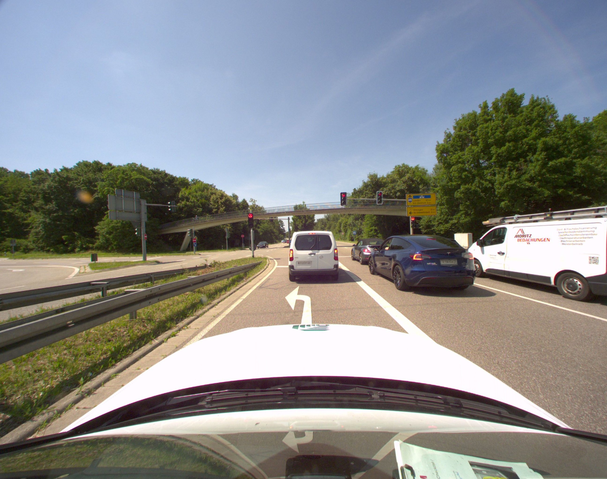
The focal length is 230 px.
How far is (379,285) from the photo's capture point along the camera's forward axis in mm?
7146

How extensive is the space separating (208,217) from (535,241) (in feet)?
190

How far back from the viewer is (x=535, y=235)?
20.5 ft

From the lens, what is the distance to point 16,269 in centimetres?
2301

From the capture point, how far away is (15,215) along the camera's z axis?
170 feet

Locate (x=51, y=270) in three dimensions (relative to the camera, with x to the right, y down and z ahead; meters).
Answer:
(-22.74, 2.81, 20.16)

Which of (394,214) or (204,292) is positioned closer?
(204,292)

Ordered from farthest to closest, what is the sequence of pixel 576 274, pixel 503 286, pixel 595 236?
pixel 503 286 → pixel 576 274 → pixel 595 236

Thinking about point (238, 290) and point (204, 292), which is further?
point (238, 290)

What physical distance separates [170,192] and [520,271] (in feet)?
202

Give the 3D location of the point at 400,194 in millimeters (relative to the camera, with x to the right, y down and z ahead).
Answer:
(15013, -7094, 36855)

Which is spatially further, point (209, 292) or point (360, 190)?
point (360, 190)

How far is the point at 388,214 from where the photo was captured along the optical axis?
35646 millimetres

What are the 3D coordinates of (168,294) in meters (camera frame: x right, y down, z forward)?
(-2.75, 1.10, 4.50)

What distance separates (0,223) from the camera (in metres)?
52.9

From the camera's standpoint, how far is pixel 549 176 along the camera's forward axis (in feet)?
54.8

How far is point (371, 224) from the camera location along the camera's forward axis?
48.0m

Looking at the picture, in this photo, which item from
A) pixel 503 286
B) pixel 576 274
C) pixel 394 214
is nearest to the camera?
pixel 576 274

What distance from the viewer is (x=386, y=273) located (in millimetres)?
8636

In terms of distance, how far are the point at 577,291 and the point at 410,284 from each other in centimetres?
355

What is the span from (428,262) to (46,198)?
71021mm

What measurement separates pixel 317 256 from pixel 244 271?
353cm

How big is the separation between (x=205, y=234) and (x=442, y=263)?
175ft
